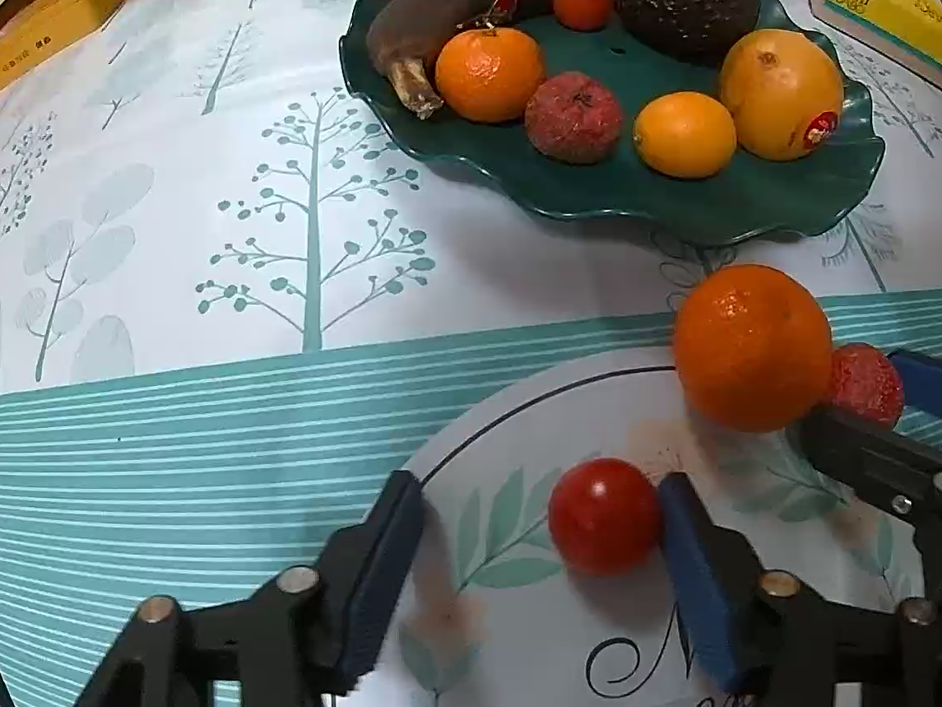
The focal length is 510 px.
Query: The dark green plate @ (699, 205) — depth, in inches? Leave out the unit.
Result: 6.1
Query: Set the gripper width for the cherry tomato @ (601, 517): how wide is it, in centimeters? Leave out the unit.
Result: 2.6
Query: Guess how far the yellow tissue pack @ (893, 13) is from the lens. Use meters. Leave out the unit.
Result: 0.227
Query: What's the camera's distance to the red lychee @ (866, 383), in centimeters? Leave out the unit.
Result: 11.8
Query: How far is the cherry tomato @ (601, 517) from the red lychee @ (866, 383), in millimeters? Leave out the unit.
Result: 83
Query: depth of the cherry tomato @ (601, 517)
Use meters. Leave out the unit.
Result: 0.107
